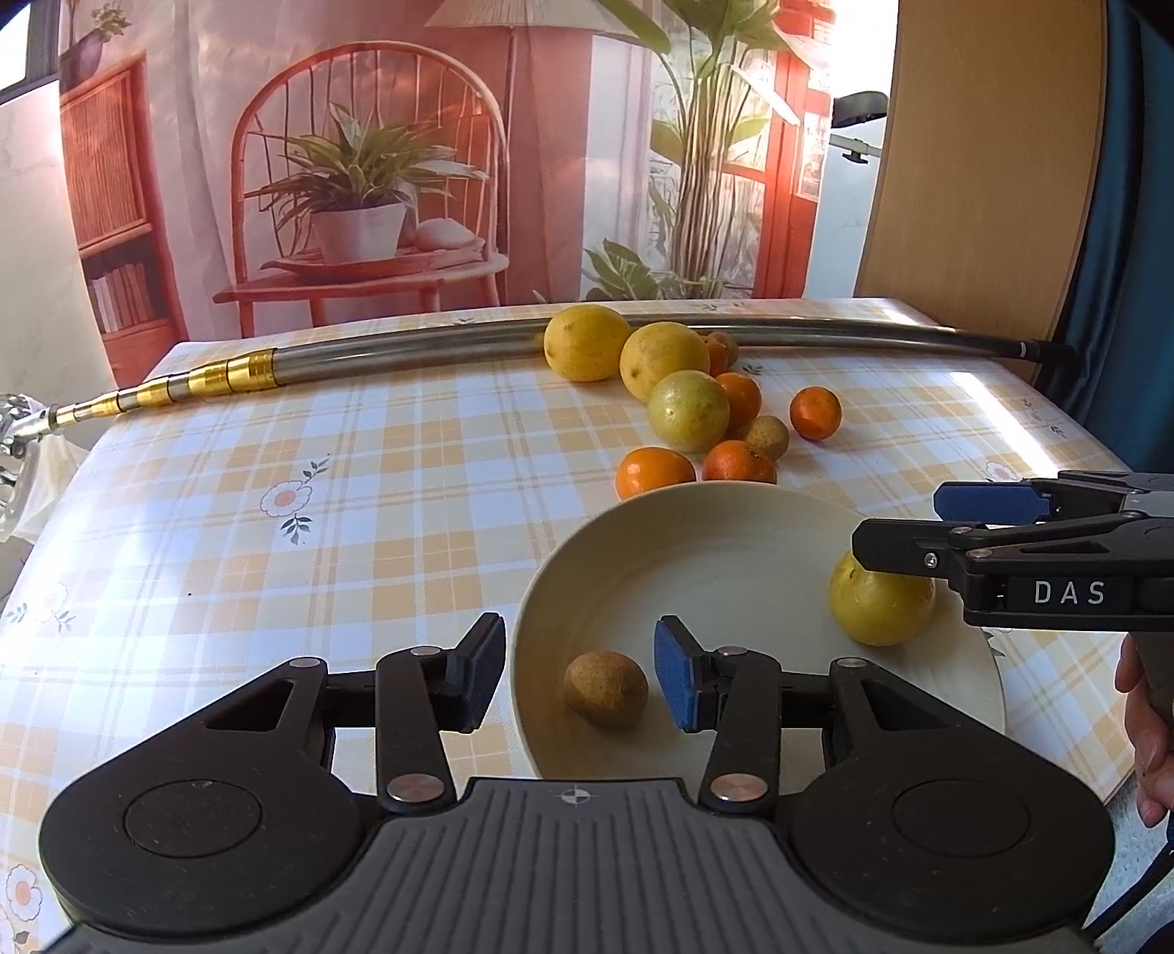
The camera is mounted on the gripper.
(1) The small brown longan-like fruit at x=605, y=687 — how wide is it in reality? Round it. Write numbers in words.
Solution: one inch
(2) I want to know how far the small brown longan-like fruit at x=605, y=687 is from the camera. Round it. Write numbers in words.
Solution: seven inches
